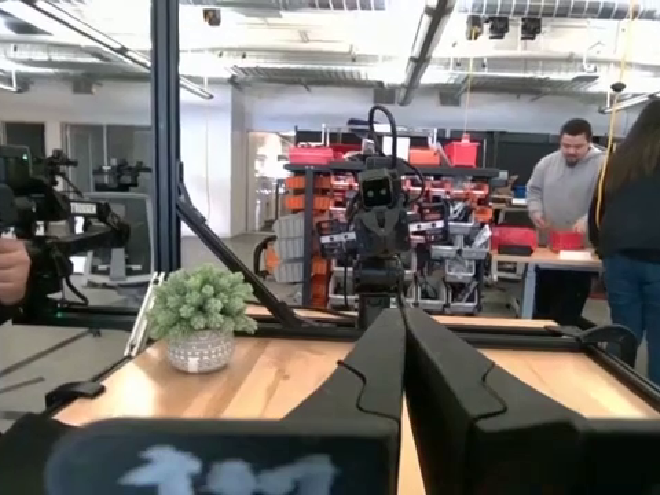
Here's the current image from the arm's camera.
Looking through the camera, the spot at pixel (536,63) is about 174.7 in away.
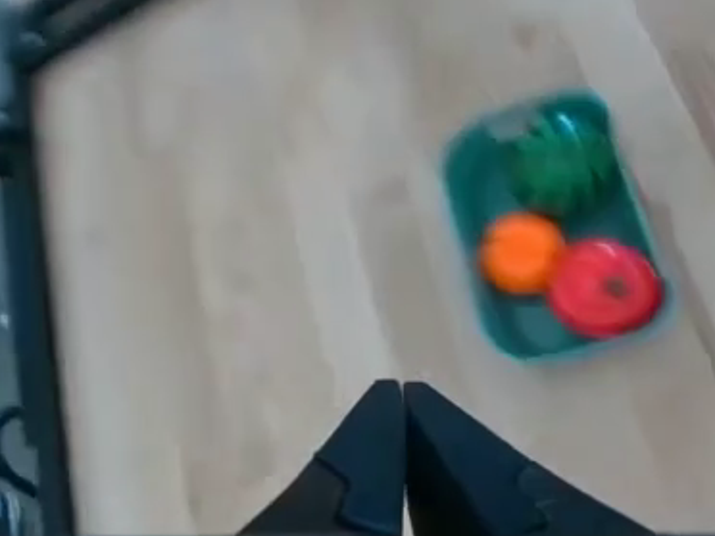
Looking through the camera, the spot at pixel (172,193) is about 20.8 in away.
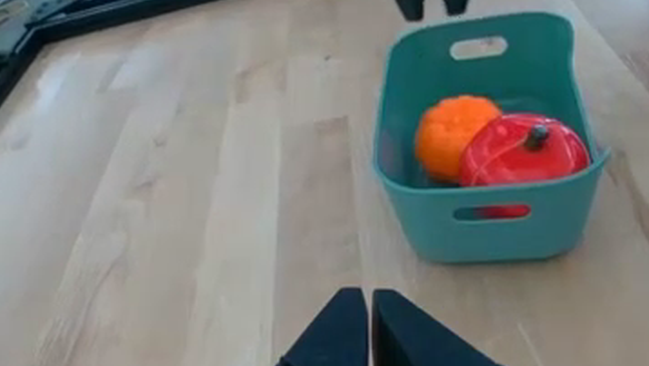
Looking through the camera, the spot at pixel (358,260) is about 12.1 in away.
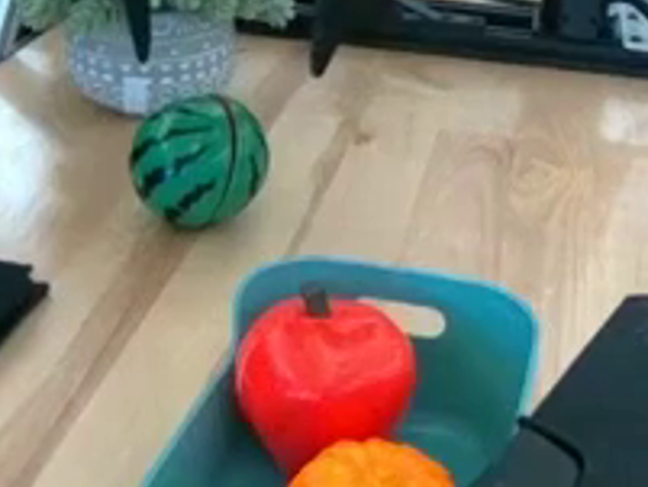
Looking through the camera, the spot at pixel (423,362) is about 15.5 in away.
